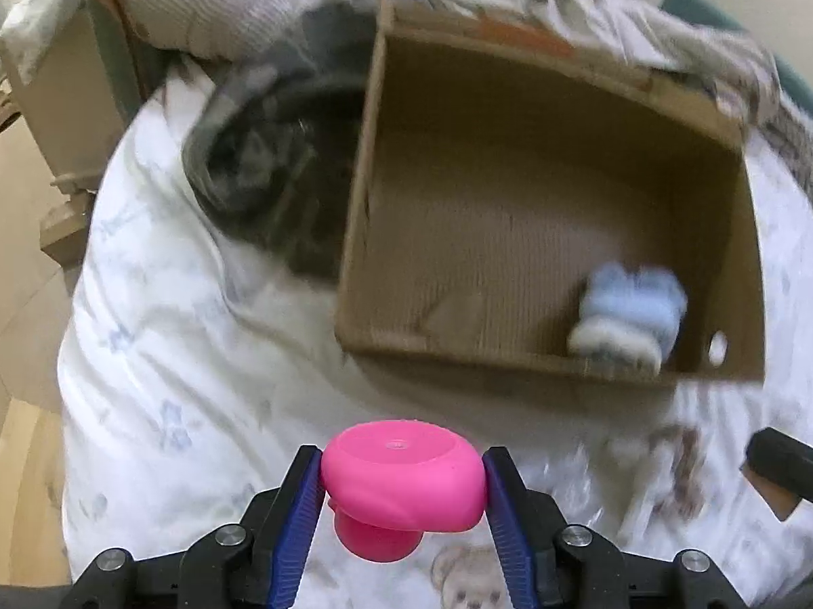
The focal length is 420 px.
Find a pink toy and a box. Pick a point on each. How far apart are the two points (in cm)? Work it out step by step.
Pink toy: at (398, 479), depth ≈ 9.8 cm
Box: at (517, 162), depth ≈ 30.3 cm
Gap across the image ≈ 20.3 cm
Depth gap = 30.3 − 9.8 = 20.5 cm
Distance = √(gap across the image² + depth gap²) = √(20.3² + 20.5²) = 28.9 cm
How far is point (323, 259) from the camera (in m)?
0.28
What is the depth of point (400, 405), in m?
0.25
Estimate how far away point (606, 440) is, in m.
0.26
